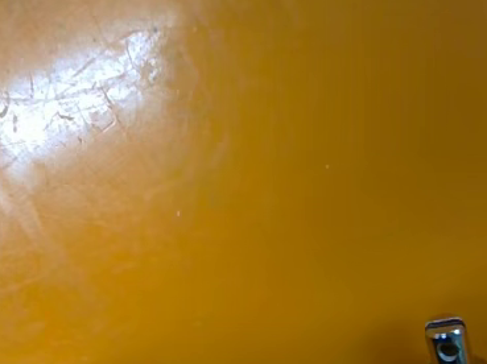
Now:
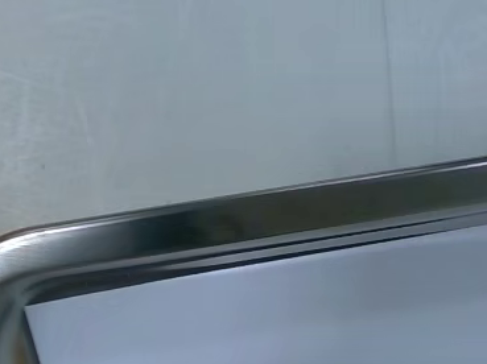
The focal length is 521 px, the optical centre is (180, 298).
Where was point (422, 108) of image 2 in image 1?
out of view
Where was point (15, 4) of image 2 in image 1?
out of view
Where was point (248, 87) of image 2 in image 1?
out of view
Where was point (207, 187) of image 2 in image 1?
out of view
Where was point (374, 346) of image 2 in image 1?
out of view
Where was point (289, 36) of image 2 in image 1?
out of view
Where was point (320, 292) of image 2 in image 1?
out of view
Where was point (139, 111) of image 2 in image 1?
out of view
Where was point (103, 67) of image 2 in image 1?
out of view
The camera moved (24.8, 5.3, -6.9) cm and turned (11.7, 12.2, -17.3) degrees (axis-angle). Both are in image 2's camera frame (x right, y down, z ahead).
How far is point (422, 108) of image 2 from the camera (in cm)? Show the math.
Same point in image 1: out of view, so can't triangulate
Depth by eye ~ 16.2 cm
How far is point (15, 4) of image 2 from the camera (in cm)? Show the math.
Same point in image 1: out of view, so can't triangulate
Depth by eye ~ 15.0 cm
